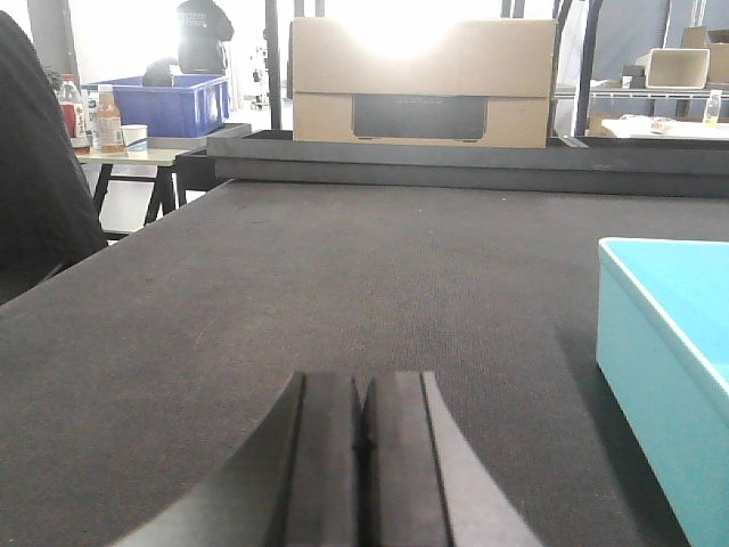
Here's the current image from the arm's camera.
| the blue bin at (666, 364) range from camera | 303 mm |
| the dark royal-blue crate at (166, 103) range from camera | 1597 mm |
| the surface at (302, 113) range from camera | 1089 mm |
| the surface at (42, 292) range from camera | 585 mm |
